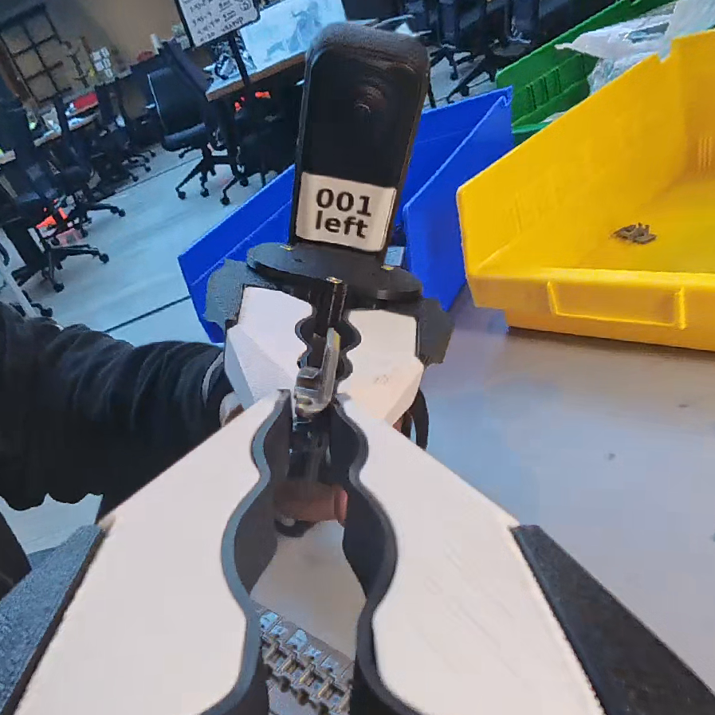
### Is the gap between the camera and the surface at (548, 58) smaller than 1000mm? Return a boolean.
True

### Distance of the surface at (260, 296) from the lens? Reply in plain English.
Estimated at 233mm.

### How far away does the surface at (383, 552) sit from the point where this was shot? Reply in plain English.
95mm or so.

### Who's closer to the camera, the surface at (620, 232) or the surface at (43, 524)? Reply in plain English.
The surface at (620, 232) is in front.

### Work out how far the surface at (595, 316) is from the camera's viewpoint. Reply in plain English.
Roughly 396mm from the viewpoint.

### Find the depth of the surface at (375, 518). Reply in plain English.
Roughly 98mm.

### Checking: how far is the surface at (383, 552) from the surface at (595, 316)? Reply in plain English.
My estimate is 333mm.

